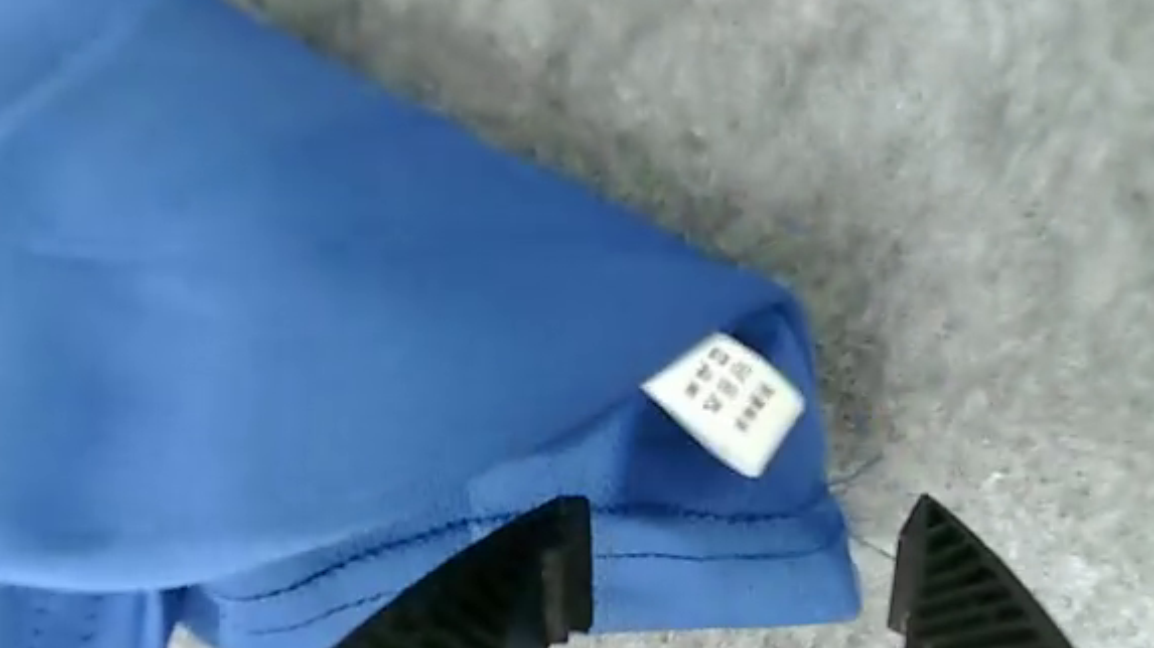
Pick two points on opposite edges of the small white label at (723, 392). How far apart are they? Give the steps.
Physical size: about 1.6 cm
Opposite edges: (684, 356), (780, 445)
Size in the image = sqrt((780 - 684)^2 + (445 - 356)^2) = 131 px
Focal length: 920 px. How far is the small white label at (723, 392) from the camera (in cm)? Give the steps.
Depth = focal length * physical size / size in the image = 920 * 1.6 / 131 = 11.2 cm
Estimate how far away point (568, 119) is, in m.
0.122
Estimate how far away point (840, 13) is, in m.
0.116
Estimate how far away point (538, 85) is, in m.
0.121
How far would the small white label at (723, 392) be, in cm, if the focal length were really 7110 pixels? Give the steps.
Depth = focal length * physical size / size in the image = 7110 * 1.6 / 131 = 86.8 cm
